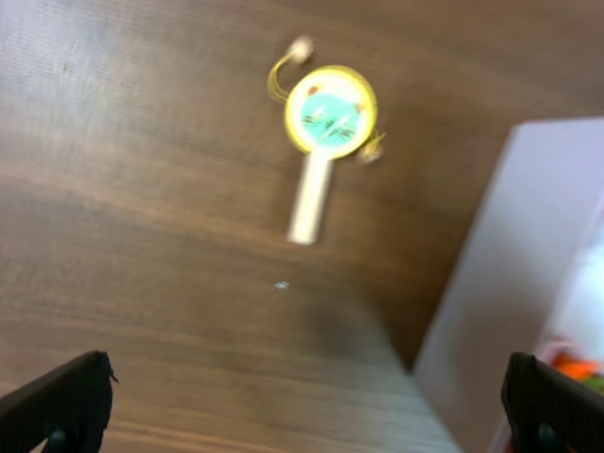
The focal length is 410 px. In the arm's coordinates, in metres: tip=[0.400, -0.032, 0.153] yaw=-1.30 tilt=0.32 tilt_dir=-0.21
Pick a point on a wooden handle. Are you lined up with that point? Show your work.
Wooden handle: pixel (307, 209)
Where the gripper would land: (269, 235)
Gap right in the picture ≈ 0.022 m
Gap up in the picture ≈ 0.018 m
Picture right, in the arm's axes = (cos(yaw), sin(yaw)) = (cos(-1.30), sin(-1.30)) = (0.267, -0.964)
Picture up, in the arm's axes = (-sin(yaw), cos(yaw)) = (0.964, 0.267)
Move = gap right * picture right + gap up * picture up = 0.022 * (0.267, -0.964) + 0.018 * (0.964, 0.267) = (0.023, -0.016) m
New position = tip + move = (0.400, -0.032) + (0.023, -0.016) = (0.423, -0.048) m
Length of the move = sqrt(0.023^2 + (-0.016)^2) = 0.028 m
Lined up (within 0.02 m)? 0.028 >= 0.02, so no
